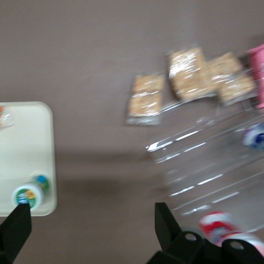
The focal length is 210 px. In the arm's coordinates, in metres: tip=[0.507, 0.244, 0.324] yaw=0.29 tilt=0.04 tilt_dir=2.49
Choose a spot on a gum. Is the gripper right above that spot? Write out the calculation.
Gum: at (29, 195)
Where the gripper would land: (108, 141)
Gap right in the picture ≈ -0.158 m
Gap up in the picture ≈ -0.095 m
Picture right, in the arm's axes = (cos(yaw), sin(yaw)) = (cos(0.29), sin(0.29)) = (0.958, 0.286)
Picture up, in the arm's axes = (-sin(yaw), cos(yaw)) = (-0.286, 0.958)
Move = gap right * picture right + gap up * picture up = -0.158 * (0.958, 0.286) + (-0.095) * (-0.286, 0.958) = (-0.124, -0.136) m
Target = tip + move = (0.507, 0.244) + (-0.124, -0.136) = (0.383, 0.108) m
Distance to move = sqrt((-0.124)^2 + (-0.136)^2) = 0.184 m
Lined up (within 0.02 m)? 0.184 >= 0.02, so no
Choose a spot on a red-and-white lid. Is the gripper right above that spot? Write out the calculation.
Red-and-white lid: at (215, 225)
Where the gripper would land: (108, 141)
Gap right in the picture ≈ 0.166 m
Gap up in the picture ≈ -0.106 m
Picture right, in the arm's axes = (cos(yaw), sin(yaw)) = (cos(0.29), sin(0.29)) = (0.958, 0.286)
Picture up, in the arm's axes = (-sin(yaw), cos(yaw)) = (-0.286, 0.958)
Move = gap right * picture right + gap up * picture up = 0.166 * (0.958, 0.286) + (-0.106) * (-0.286, 0.958) = (0.189, -0.054) m
Target = tip + move = (0.507, 0.244) + (0.189, -0.054) = (0.696, 0.190) m
Distance to move = sqrt(0.189^2 + (-0.054)^2) = 0.197 m
Lined up (within 0.02 m)? 0.197 >= 0.02, so no
